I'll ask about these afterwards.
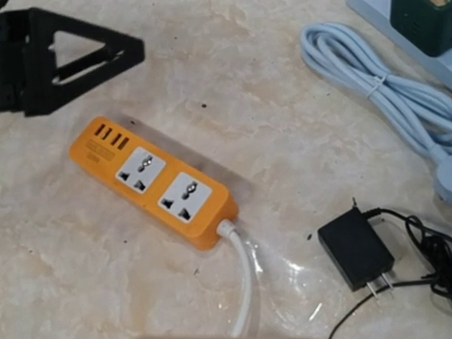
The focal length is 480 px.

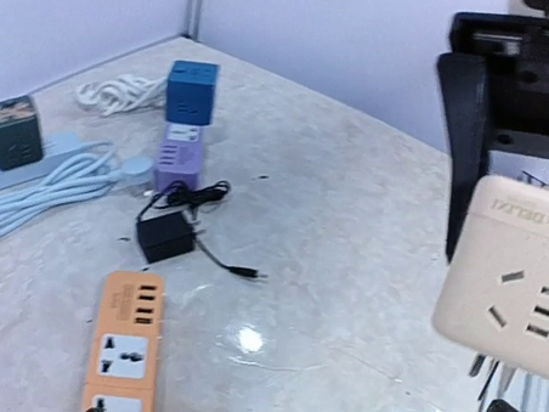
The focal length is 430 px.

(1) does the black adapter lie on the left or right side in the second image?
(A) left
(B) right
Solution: (A) left
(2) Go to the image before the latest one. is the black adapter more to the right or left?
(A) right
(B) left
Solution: (A) right
